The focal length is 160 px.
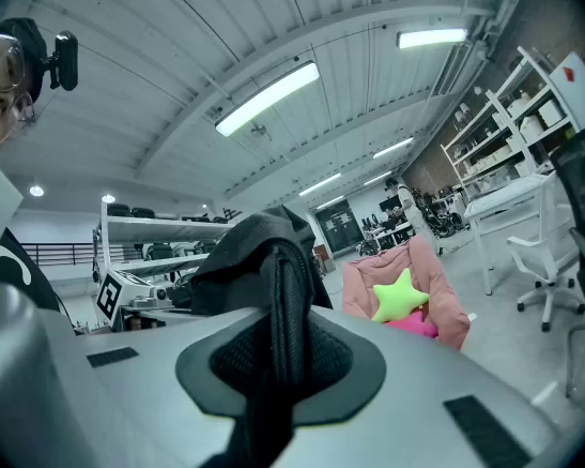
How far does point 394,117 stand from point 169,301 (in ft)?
14.776

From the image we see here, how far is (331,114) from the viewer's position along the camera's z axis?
230.8 cm

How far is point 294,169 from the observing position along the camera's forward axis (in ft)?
12.075

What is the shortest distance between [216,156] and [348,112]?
2.417 meters

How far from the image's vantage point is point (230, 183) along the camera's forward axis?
3213 mm

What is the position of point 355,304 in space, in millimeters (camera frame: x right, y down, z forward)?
(412, 461, 980)

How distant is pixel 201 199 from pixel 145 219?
1627 millimetres

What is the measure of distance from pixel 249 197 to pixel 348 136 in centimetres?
281.8

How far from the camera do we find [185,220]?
1.969 metres

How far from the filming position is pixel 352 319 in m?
0.083

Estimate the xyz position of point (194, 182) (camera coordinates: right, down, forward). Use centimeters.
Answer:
(-183.3, -94.9, 261.8)

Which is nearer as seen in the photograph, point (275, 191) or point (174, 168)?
point (174, 168)

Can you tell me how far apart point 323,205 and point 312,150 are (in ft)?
8.728

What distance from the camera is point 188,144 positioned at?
1792 mm

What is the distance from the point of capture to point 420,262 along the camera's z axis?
0.864 m

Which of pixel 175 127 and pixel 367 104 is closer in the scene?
pixel 175 127

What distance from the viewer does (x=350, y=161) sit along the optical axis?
4.296 meters

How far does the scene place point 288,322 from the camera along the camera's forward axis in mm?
93

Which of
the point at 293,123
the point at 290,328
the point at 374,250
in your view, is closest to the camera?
the point at 290,328

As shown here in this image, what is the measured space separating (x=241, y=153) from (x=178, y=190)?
4.139ft

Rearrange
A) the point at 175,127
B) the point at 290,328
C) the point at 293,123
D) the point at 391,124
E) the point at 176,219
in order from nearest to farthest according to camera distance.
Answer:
1. the point at 290,328
2. the point at 175,127
3. the point at 176,219
4. the point at 293,123
5. the point at 391,124

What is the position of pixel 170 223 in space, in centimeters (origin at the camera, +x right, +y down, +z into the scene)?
(-143.4, -11.3, 161.1)

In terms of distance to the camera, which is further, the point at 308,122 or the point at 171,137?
the point at 308,122
